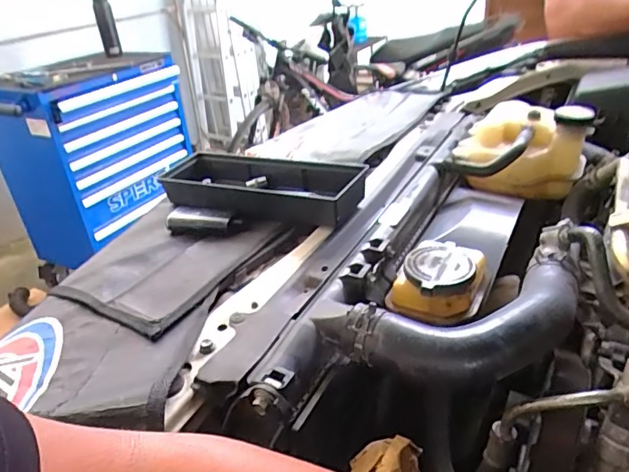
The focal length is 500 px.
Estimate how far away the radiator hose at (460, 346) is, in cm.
42.6
